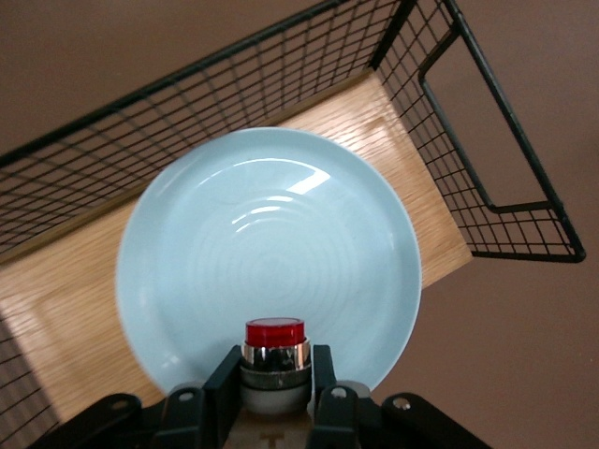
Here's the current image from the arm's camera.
(1) How far off is the red button seen at <275, 360> from whoever took this picture?
Solution: roughly 132 mm
(2) In this picture, how far from the camera is the spot at pixel <327, 150>?
Solution: roughly 219 mm
(3) Compare the depth of the spot at pixel <504, 367> and the spot at pixel <272, 154>; which is closer to the camera?
Solution: the spot at pixel <272, 154>
(4) camera to the spot at pixel <92, 375> distance pls
Solution: roughly 236 mm
(5) In this picture, how far from the camera is the spot at pixel <102, 184>?
Solution: roughly 256 mm
